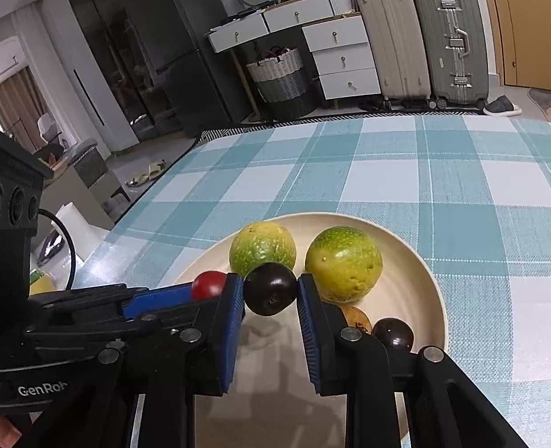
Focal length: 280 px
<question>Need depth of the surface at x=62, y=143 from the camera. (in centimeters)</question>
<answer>I'd estimate 268.6 cm.</answer>
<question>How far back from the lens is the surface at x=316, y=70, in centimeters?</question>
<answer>It's 156.1 cm away.</answer>
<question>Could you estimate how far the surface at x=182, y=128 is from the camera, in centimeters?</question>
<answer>Its depth is about 245.8 cm.</answer>
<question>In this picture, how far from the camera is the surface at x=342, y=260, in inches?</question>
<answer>I'd say 6.0 in.</answer>
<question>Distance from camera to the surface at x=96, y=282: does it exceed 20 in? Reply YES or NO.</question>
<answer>NO</answer>
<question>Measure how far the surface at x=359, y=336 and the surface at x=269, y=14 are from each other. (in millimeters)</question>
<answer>About 1764 mm, straight-line.</answer>
